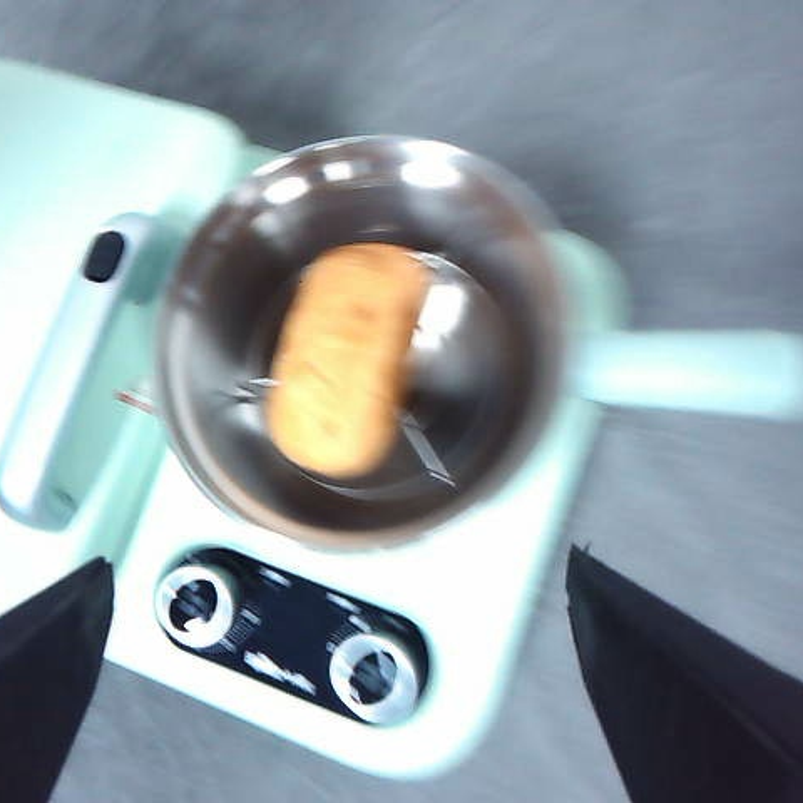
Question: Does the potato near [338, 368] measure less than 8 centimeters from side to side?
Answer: yes

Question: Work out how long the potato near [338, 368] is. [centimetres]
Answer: Somewhere around 9.0 centimeters.

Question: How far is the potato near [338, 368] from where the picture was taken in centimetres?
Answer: 27.9 centimeters or so.

